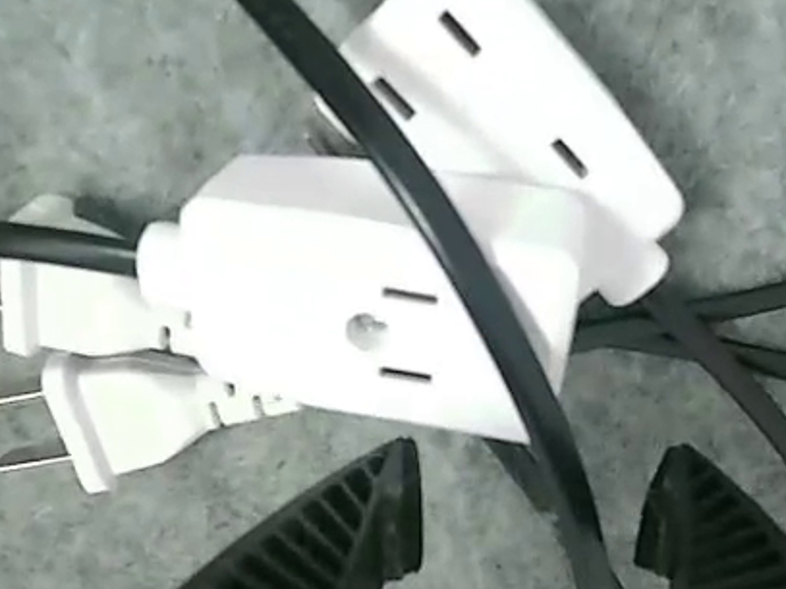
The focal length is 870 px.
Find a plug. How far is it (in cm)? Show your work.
Location: (128, 412)
Edges: (110, 358), (156, 465)
Size in the image = sqrt((156 - 110)**2 + (465 - 358)**2) = 116 px
True size ~ 2.0 cm
Distance from the camera = focal length * true size / size in the image = 870 * 2.0 / 116 = 15.0 cm
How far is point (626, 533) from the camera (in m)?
0.17
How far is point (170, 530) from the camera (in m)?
0.17
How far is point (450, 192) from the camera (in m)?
0.12
